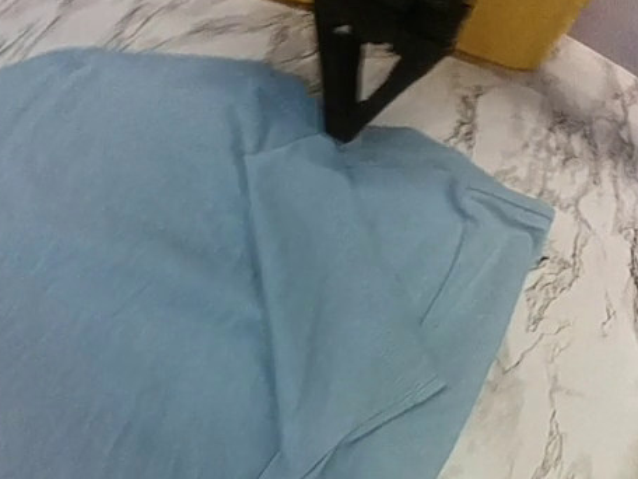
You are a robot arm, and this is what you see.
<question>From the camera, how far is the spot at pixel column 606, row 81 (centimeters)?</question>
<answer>38.7 cm or so.</answer>
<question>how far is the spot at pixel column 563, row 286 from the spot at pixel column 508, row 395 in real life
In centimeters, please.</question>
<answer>I'd say 8.6 cm.</answer>
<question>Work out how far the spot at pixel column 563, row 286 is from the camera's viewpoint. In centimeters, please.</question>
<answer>Looks like 27.7 cm.</answer>
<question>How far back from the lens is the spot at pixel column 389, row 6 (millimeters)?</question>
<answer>About 193 mm.</answer>
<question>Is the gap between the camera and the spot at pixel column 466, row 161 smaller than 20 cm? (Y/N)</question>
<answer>N</answer>
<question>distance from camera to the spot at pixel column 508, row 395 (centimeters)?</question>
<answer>I'd say 24.1 cm.</answer>
